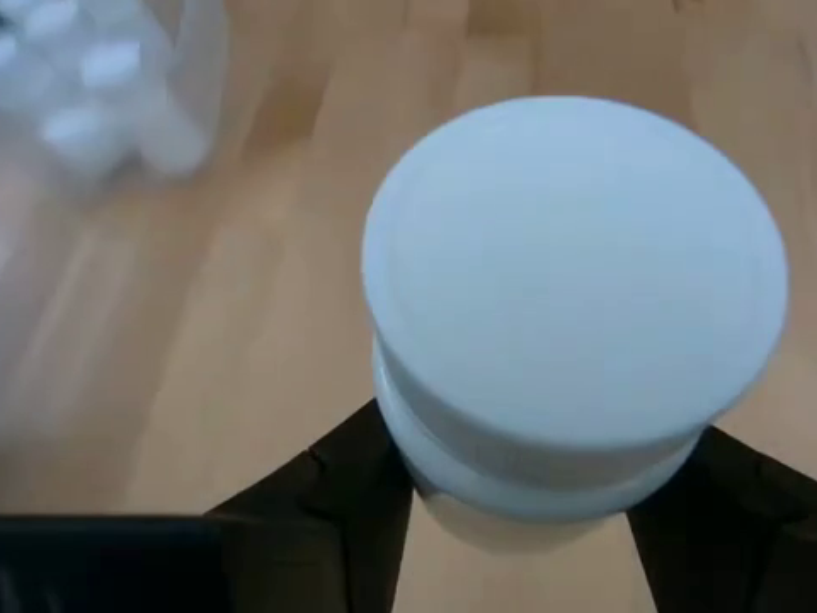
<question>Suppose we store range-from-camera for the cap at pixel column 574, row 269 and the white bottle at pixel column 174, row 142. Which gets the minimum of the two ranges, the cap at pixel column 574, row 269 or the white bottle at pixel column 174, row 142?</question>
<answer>The cap</answer>
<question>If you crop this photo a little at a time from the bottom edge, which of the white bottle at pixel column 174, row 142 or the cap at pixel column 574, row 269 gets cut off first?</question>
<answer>The cap</answer>
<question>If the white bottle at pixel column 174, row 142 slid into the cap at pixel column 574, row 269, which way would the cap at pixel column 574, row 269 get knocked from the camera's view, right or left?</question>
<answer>Right</answer>
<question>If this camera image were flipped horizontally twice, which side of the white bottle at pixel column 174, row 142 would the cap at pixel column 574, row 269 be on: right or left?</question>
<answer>Right</answer>
